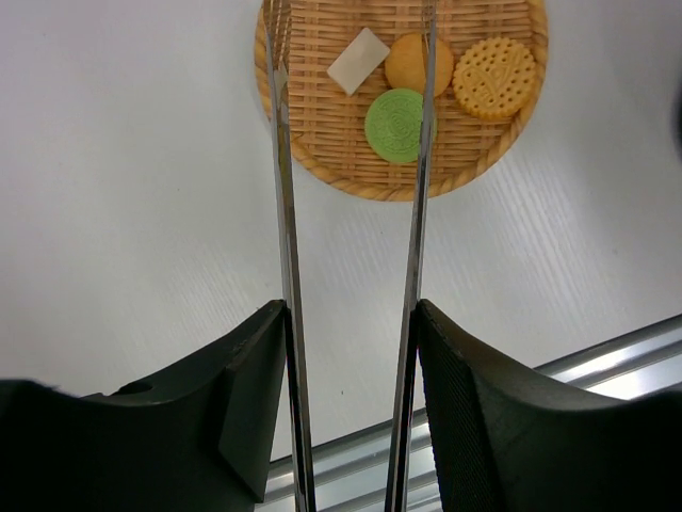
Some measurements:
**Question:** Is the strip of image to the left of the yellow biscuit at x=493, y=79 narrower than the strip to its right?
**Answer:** No

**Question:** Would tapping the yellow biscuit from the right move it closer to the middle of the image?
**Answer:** Yes

